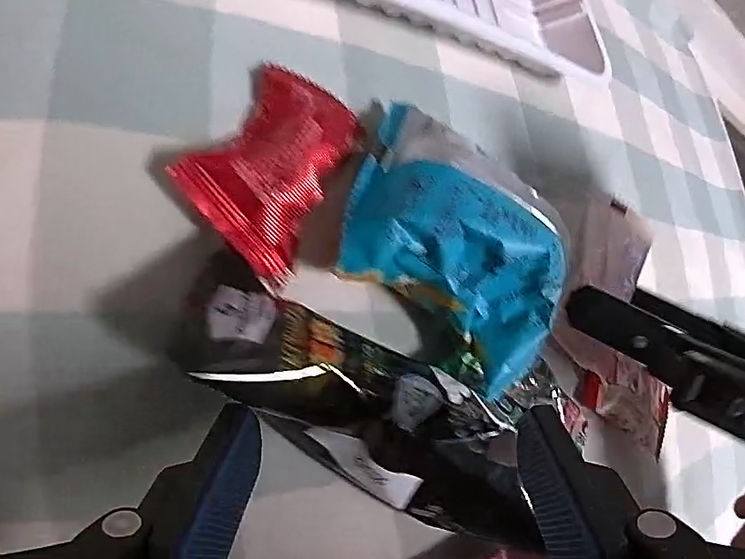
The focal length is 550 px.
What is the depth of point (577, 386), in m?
0.263
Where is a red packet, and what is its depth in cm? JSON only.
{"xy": [267, 172], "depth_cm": 18.1}
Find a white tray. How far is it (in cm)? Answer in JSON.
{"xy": [545, 52], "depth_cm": 28.4}
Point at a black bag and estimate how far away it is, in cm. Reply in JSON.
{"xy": [368, 409], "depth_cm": 15.0}
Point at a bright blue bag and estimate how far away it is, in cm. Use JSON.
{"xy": [456, 260], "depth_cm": 18.7}
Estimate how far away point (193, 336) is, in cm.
16.5
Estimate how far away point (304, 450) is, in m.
0.175
